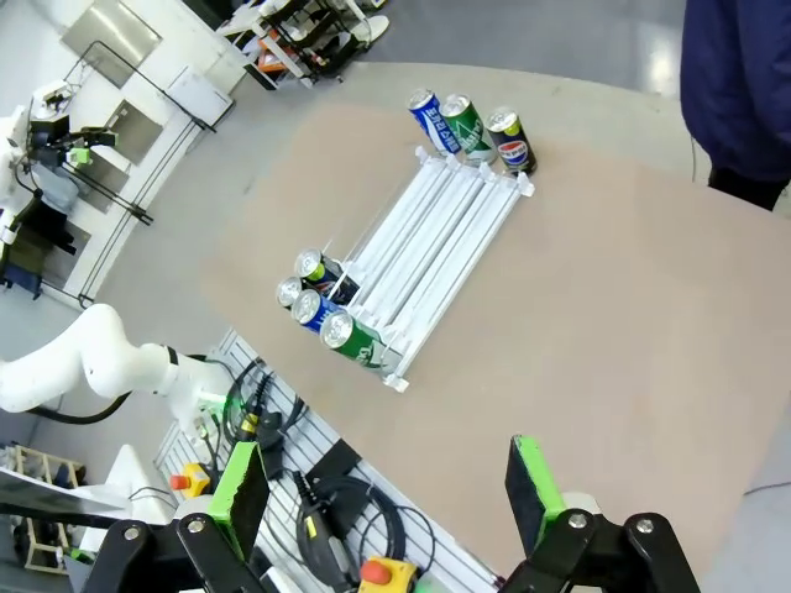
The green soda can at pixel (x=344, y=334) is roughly five centimetres across.
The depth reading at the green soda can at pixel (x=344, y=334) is fifty-seven centimetres.
